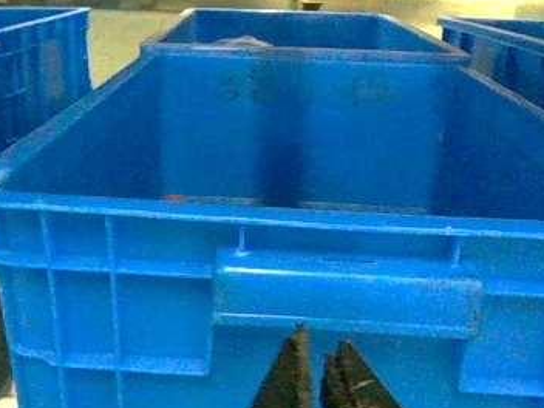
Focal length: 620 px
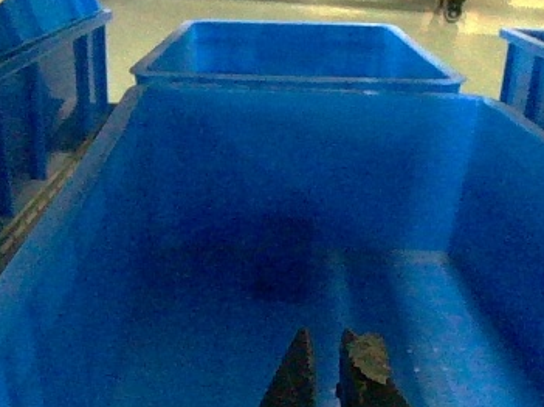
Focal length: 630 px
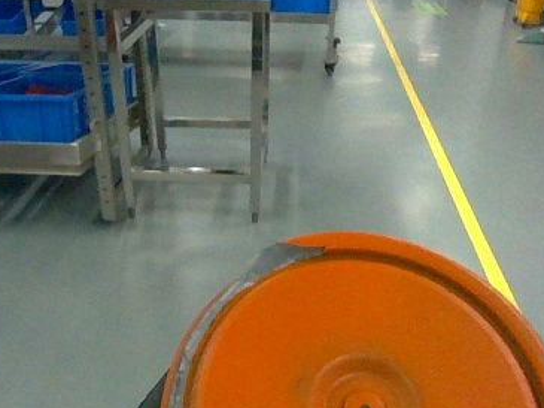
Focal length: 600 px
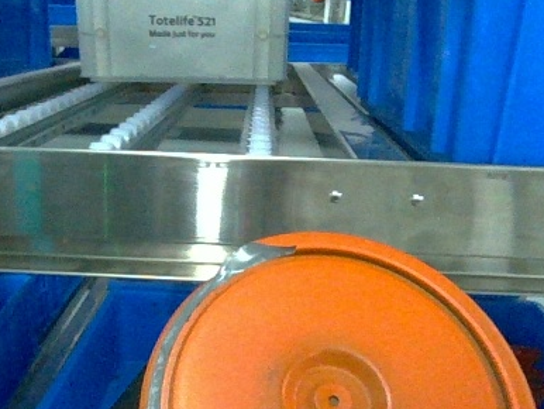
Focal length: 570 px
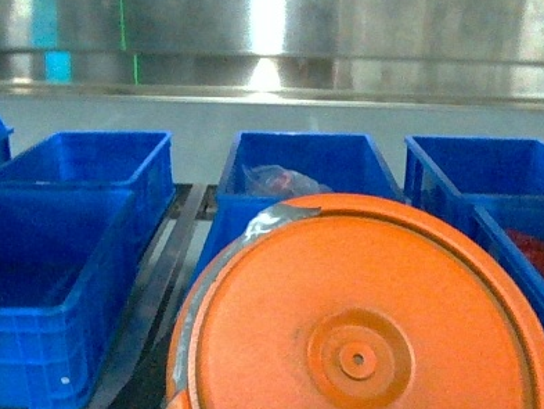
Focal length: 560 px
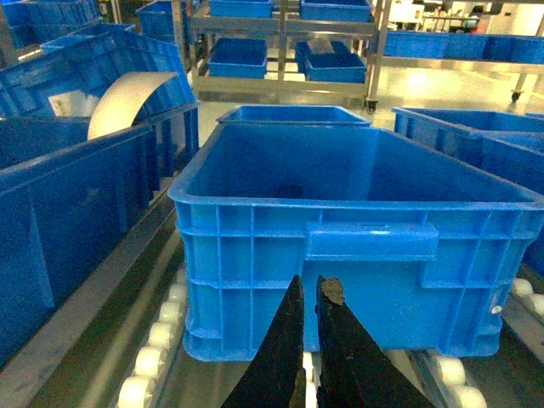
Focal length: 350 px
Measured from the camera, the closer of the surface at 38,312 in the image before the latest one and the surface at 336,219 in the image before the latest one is the surface at 336,219 in the image before the latest one.
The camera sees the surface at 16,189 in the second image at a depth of 63.7 cm.
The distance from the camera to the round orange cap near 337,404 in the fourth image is 6.4 cm.
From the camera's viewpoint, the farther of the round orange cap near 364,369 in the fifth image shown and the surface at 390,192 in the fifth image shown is the surface at 390,192 in the fifth image shown.
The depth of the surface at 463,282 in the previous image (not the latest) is 7.0 cm.
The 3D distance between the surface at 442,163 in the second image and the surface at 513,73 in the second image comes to 42.9 cm.
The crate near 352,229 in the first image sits 23.3 cm from the camera.
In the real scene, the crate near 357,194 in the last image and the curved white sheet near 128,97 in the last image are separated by 45.2 cm, point to point.
